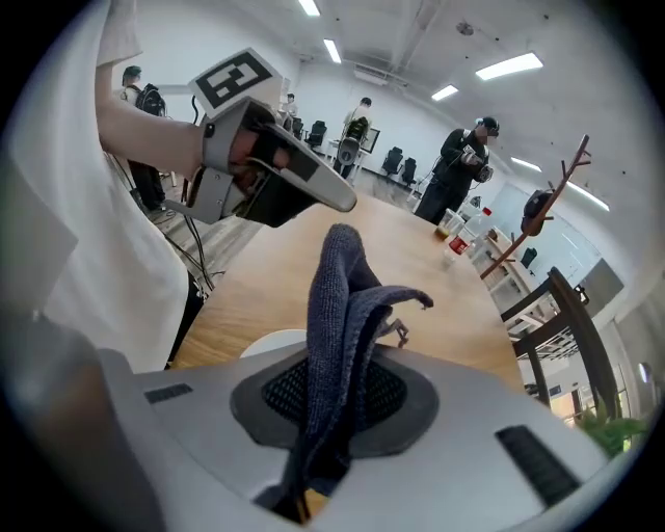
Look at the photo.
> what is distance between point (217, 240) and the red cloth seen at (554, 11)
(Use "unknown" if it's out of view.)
unknown
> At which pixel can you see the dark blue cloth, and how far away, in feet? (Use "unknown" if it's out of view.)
(338, 302), 0.3 feet
